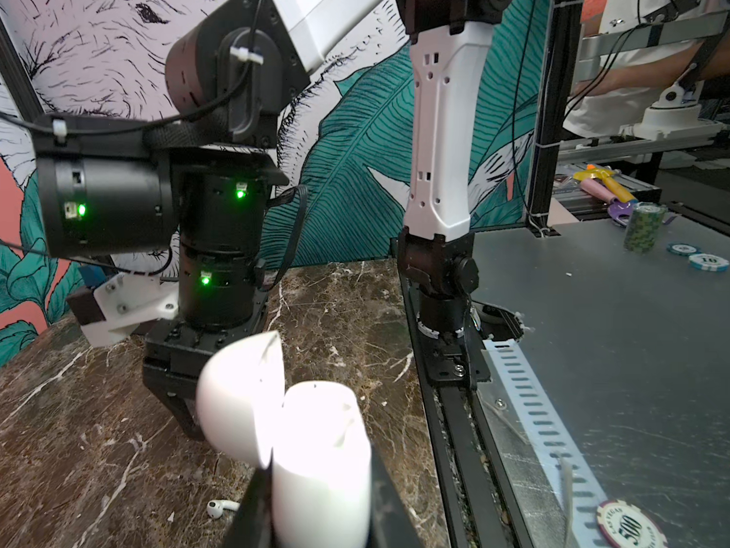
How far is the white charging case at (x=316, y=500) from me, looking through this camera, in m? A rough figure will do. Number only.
0.06

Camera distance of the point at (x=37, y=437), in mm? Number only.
373

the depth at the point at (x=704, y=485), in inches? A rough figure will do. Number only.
12

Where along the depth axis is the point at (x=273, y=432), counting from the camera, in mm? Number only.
72

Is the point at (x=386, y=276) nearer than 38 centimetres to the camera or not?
no

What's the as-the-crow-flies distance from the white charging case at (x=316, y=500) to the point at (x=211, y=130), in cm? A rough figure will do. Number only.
17

